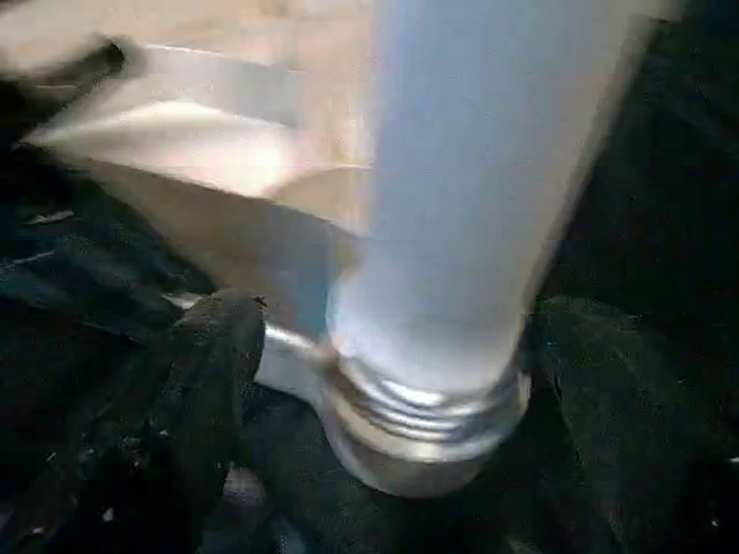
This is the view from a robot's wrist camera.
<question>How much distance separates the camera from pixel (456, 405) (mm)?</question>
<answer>Maybe 105 mm.</answer>
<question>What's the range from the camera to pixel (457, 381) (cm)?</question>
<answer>10.4 cm from the camera.</answer>
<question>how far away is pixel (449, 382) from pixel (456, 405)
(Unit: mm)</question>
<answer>Roughly 6 mm in a straight line.</answer>
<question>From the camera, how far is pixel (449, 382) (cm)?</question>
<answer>That's 10.4 cm.</answer>
